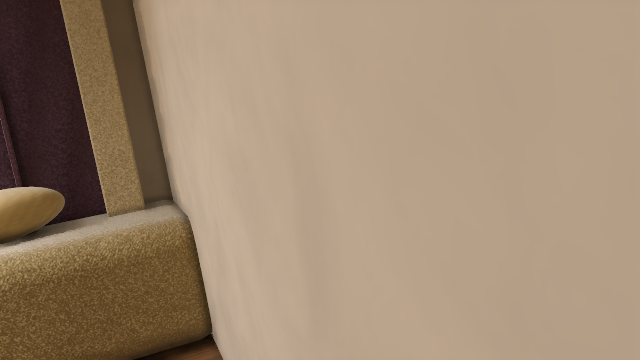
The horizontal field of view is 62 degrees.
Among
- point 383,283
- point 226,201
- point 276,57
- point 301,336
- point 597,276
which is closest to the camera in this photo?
point 597,276

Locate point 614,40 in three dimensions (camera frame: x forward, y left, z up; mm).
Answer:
(199, -110, 52)

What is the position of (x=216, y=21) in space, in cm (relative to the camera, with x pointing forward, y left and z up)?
(85.2, 16.6, 25.3)

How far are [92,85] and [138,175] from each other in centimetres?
42.6

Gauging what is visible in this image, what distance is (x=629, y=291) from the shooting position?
8.49 inches

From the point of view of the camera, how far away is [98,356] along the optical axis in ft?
6.163

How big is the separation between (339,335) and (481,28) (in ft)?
1.328

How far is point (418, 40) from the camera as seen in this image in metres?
0.322

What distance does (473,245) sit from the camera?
1.022 ft

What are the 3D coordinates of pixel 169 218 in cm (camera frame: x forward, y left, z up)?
(202.4, 57.2, -14.6)

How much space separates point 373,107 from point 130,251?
5.542 feet

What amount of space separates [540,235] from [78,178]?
2480 mm

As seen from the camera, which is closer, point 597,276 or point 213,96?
point 597,276

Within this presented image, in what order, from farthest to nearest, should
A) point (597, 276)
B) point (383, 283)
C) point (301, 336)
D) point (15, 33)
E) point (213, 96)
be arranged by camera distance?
point (15, 33)
point (213, 96)
point (301, 336)
point (383, 283)
point (597, 276)

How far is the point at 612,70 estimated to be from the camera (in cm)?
20.3

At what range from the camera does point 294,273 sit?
71.1cm

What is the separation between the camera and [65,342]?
1829 millimetres

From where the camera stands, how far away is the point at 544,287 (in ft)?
0.860

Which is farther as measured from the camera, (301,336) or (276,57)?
(301,336)

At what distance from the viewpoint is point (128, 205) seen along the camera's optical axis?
2.346m

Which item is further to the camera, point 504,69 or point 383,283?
point 383,283

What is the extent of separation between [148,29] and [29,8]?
69.5 cm

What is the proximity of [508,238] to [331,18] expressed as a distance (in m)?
0.241
